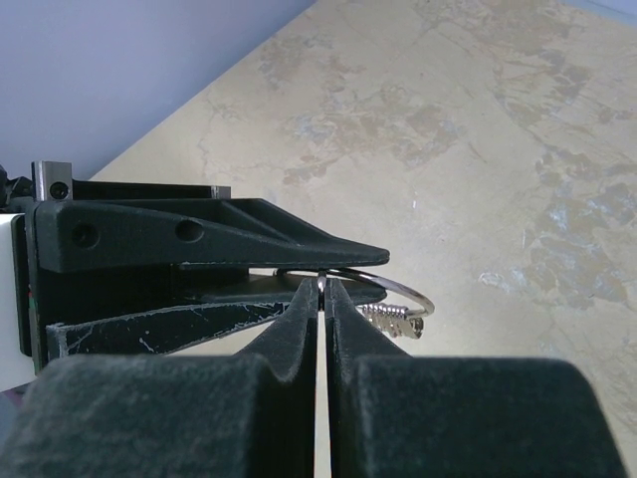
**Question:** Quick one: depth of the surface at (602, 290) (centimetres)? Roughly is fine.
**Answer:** around 33 cm

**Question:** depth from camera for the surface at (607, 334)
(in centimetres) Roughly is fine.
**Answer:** around 32 cm

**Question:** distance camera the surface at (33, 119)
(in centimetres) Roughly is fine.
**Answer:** around 57 cm

